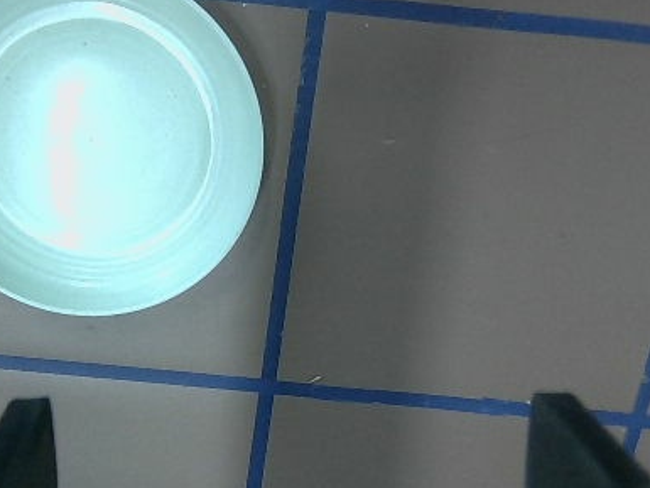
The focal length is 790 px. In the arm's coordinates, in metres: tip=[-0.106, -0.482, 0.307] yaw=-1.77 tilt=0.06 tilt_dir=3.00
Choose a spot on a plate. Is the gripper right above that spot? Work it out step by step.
Plate: pixel (83, 135)
Spot straight below the gripper: (262, 153)
Offset right in the image: about -0.100 m
Offset up in the image: about 0.009 m
Image right, in the arm's axes = (cos(yaw), sin(yaw)) = (cos(-1.77), sin(-1.77)) = (-0.198, -0.980)
Image up, in the arm's axes = (-sin(yaw), cos(yaw)) = (0.980, -0.198)
Move = offset right * image right + offset up * image up = -0.100 * (-0.198, -0.980) + 0.009 * (0.980, -0.198) = (0.029, 0.096) m
Goal = tip + move = (-0.106, -0.482) + (0.029, 0.096) = (-0.077, -0.386) m
Length of the move = sqrt(0.029^2 + 0.096^2) = 0.100 m
Lined up (within 0.02 m)? 0.100 >= 0.02, so no
